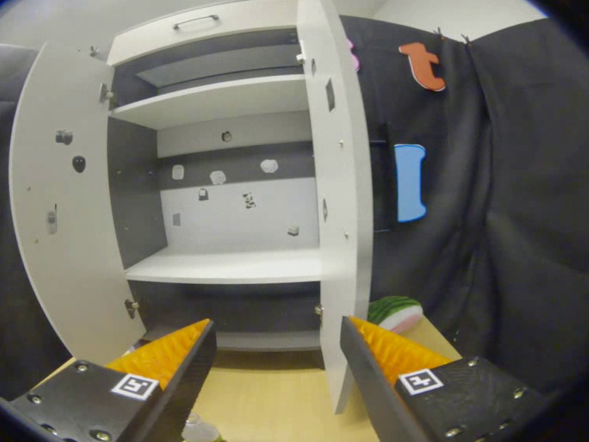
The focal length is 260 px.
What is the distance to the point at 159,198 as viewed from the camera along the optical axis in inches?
28.31

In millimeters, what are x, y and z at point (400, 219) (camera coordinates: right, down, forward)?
(404, -8, 888)

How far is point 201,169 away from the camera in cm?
71.8

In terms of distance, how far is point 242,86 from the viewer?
43.8 cm

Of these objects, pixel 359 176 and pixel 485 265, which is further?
pixel 485 265

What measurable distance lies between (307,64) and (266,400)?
85.6cm

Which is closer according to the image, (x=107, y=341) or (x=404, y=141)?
(x=107, y=341)

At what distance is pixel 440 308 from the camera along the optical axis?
39.52 inches

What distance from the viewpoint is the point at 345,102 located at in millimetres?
197

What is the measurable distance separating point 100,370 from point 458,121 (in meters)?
1.173

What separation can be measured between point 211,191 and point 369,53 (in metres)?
0.840

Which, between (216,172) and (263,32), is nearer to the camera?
(263,32)

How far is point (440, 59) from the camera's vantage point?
0.714m

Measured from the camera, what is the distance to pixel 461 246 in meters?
0.915

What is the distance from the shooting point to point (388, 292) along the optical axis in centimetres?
96.9

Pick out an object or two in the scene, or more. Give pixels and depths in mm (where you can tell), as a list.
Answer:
- watermelon-slice toy (394, 313): 690 mm
- bottle (202, 433)
- dark handle (208, 16)

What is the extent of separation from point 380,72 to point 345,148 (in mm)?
812

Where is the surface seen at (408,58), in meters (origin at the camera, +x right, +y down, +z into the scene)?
(0.477, -0.736, 0.723)
